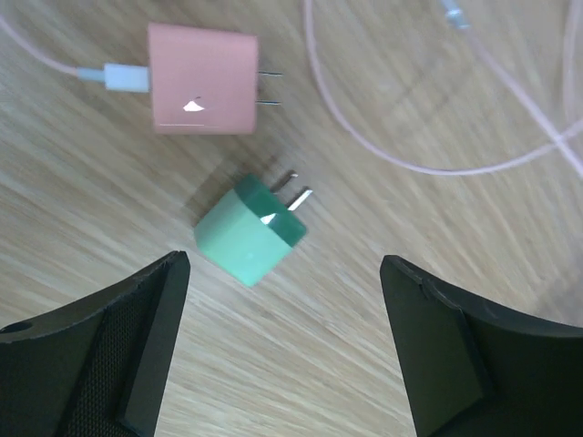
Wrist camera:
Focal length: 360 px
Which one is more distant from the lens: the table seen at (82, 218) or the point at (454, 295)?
the table seen at (82, 218)

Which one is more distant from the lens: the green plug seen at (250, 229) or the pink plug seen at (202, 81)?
the green plug

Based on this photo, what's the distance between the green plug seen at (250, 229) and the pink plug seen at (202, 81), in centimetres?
approx. 6.7 centimetres

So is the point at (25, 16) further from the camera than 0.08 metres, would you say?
yes

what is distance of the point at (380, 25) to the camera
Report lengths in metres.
approx. 0.187 metres

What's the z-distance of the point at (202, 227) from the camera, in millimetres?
approx. 176 millimetres

